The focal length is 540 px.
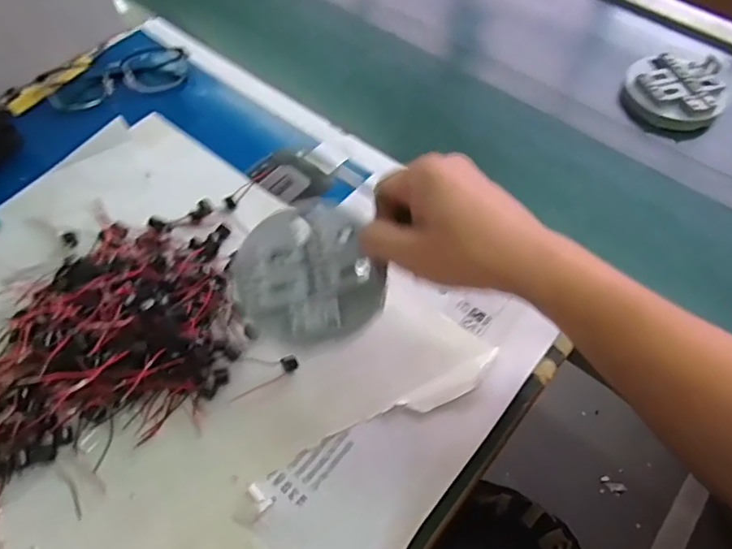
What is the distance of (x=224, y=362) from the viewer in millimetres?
413

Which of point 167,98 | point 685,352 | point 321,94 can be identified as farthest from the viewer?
point 321,94

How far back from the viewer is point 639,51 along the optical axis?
0.668 m

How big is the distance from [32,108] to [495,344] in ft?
1.624

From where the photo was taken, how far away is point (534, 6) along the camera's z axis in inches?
29.51

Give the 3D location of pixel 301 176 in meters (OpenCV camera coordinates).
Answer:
(-0.059, -0.092, 0.515)

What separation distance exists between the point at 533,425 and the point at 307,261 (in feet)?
3.024

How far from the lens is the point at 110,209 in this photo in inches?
19.45

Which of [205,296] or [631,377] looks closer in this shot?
[631,377]

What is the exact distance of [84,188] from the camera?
507 millimetres

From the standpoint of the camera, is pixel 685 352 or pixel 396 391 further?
pixel 396 391

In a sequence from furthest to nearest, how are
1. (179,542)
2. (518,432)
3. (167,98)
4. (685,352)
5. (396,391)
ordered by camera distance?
(518,432), (167,98), (396,391), (179,542), (685,352)

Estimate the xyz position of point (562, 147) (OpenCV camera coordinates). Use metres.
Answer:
(0.200, -0.129, 0.540)

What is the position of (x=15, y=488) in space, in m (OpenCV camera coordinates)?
(-0.229, 0.140, 0.371)

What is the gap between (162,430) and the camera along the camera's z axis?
389 mm

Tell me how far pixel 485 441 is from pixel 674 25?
1.910 feet

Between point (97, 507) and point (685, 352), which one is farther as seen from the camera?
point (97, 507)

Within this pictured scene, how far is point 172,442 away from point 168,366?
0.052 metres

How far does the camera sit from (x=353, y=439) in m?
0.385

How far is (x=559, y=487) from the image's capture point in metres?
1.095

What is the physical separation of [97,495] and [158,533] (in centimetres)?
5.0

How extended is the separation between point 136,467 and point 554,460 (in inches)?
37.29

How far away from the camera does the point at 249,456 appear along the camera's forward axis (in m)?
0.378
